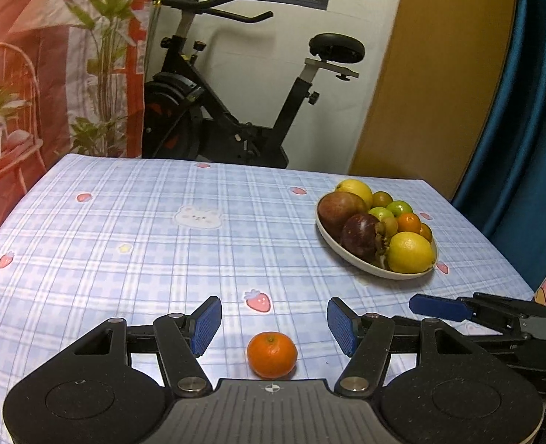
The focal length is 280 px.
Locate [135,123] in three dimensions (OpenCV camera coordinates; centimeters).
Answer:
(-55.2, -40.3, 97.1)

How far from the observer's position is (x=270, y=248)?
0.325m

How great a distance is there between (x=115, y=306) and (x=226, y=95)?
125.4 cm

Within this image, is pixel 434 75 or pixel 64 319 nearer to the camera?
pixel 64 319

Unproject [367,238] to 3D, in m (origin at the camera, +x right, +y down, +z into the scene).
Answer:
(0.102, 0.017, 0.288)

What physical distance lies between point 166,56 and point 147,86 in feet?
0.532

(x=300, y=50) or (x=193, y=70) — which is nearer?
(x=193, y=70)

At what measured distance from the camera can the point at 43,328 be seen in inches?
6.74

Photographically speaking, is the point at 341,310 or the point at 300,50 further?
the point at 300,50

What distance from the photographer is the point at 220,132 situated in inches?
43.31

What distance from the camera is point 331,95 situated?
1.153 metres

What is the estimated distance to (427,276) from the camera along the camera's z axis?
333 millimetres

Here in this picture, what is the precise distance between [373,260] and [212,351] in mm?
201

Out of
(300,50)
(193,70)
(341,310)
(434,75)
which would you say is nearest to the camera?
(341,310)

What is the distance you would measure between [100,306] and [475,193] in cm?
83.3

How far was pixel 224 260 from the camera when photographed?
0.295m

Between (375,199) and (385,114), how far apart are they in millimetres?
329

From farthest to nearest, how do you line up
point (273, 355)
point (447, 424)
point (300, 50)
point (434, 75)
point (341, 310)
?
point (300, 50), point (434, 75), point (273, 355), point (341, 310), point (447, 424)

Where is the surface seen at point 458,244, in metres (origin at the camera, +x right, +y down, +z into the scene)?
(0.337, 0.037, 0.421)

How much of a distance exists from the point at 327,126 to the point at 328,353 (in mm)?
1178

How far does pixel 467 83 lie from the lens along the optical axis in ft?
1.603

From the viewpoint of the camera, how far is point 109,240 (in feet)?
0.921

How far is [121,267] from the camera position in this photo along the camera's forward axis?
0.254 meters
